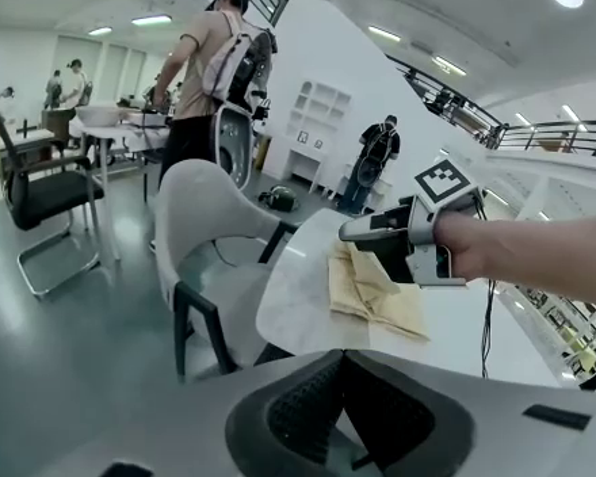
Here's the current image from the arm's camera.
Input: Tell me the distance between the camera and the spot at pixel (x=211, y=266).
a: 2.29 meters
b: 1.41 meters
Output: b
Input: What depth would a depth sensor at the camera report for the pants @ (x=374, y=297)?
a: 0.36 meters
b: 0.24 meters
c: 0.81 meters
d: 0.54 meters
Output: a
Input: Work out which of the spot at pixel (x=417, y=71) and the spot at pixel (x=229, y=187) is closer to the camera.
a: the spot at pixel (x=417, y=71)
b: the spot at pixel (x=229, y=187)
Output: b
